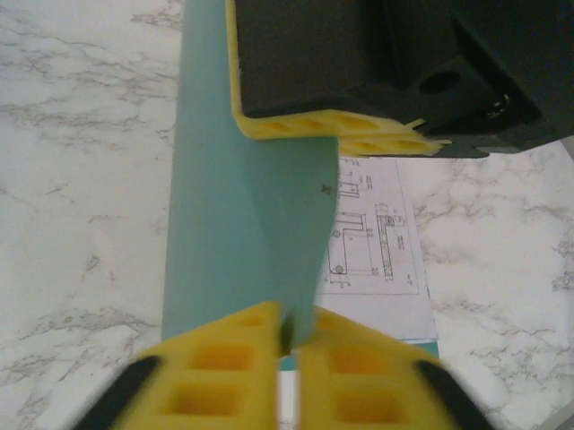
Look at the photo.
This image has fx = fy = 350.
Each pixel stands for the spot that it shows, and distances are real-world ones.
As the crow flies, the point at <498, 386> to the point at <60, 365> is 38.3 centimetres.
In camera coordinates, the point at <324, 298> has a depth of 32.0 centimetres.
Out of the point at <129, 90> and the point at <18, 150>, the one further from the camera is the point at <129, 90>.
